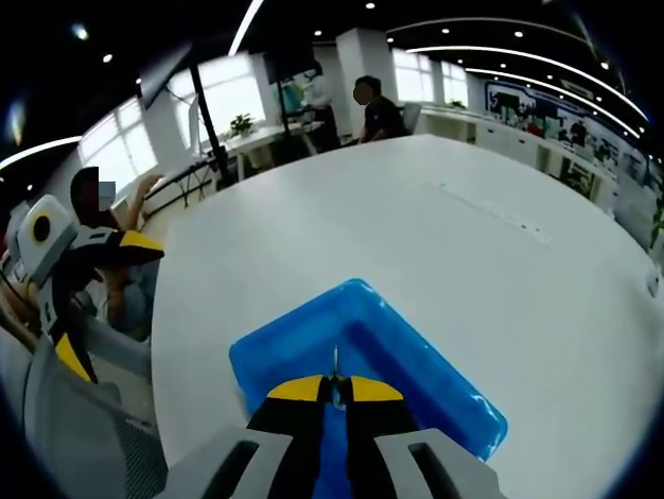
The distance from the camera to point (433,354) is 5 in.
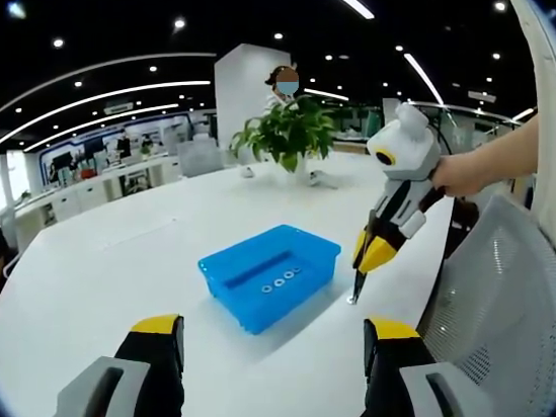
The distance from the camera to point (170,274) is 13 in.
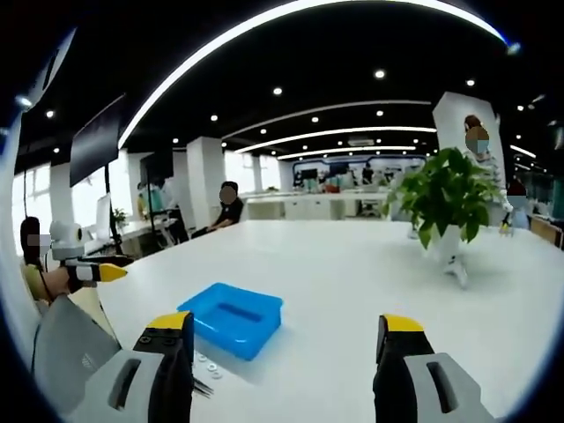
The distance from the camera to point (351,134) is 181 in.
